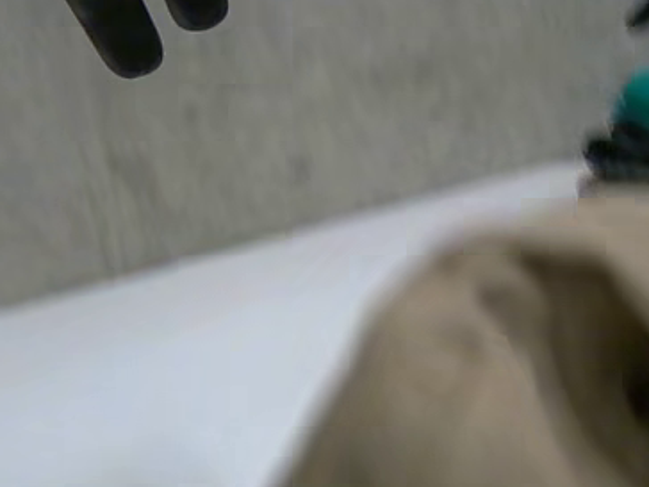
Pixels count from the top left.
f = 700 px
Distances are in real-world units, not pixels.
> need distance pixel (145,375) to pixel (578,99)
That's roughly 784 mm.
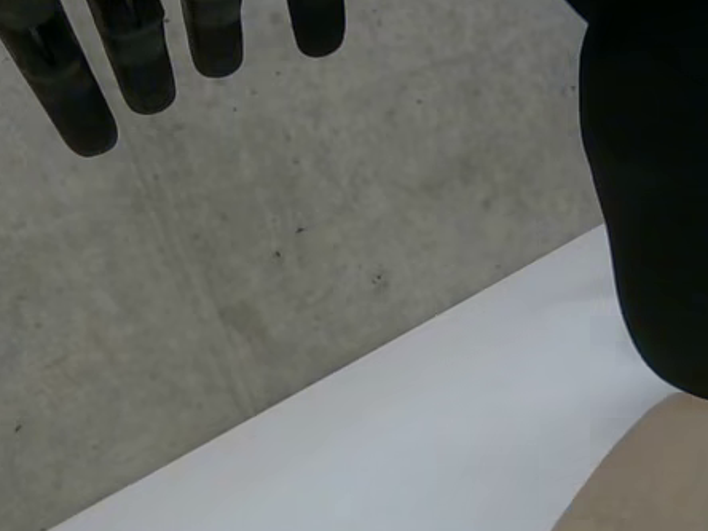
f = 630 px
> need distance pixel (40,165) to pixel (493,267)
That's roughly 569 mm.
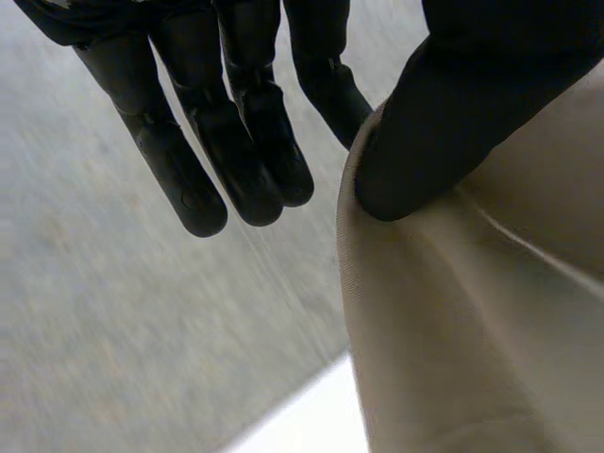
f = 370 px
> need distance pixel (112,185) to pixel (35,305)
That's roughly 195 mm.
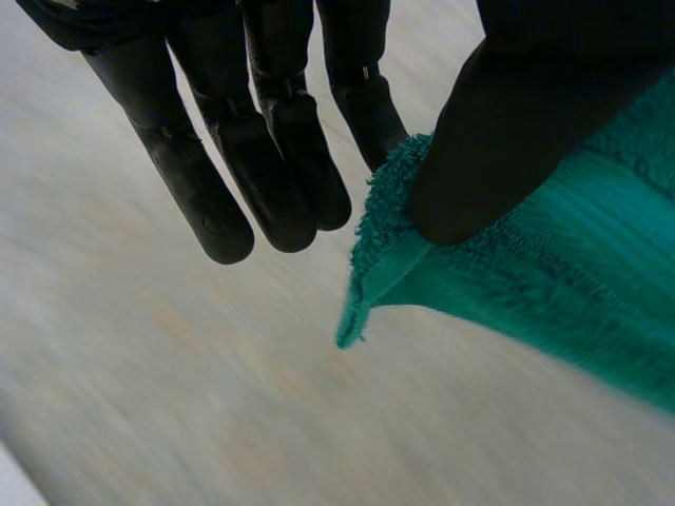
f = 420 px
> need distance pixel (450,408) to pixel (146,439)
That's roughly 351 mm.
